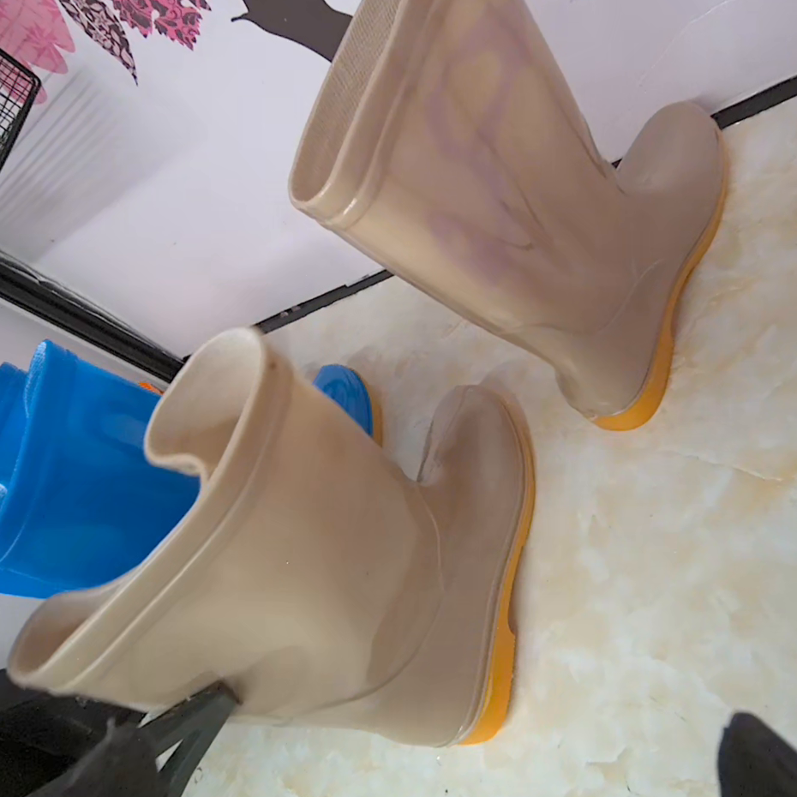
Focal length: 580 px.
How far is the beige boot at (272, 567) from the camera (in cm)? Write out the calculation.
Physical span ≈ 14.2 cm
Edges: (254, 716), (297, 377)
Span in pixels = √((297 − 254)² + (716 − 377)²) = 342 px
Depth = focal length × physical span / span in pixels = 580 × 14.2 / 342 = 24.1 cm
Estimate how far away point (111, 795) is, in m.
0.084
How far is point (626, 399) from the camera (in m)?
0.368
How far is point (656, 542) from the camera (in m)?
0.362
